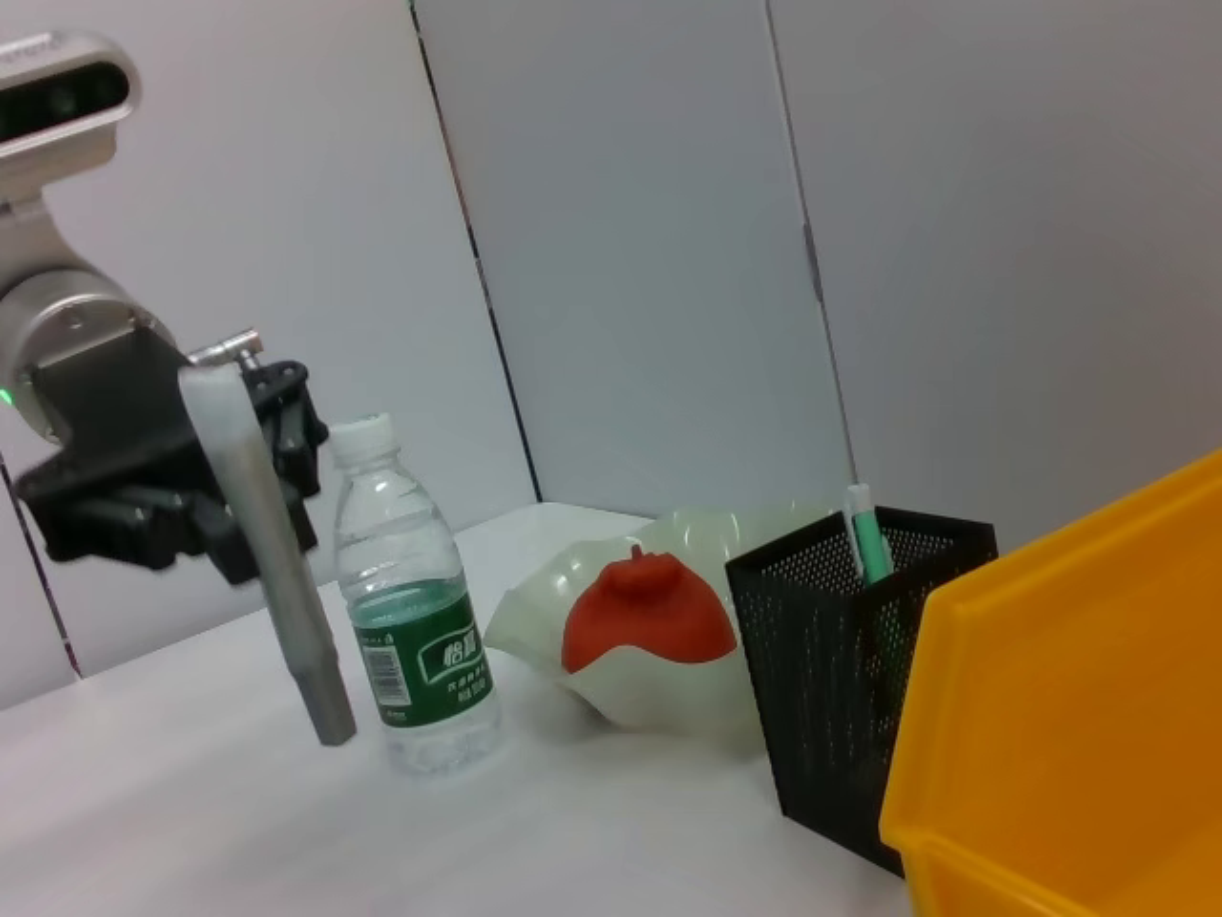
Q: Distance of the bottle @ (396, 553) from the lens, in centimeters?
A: 56 centimeters
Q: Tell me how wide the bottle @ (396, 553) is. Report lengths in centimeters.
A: 6 centimeters
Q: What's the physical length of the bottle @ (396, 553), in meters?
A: 0.18 meters
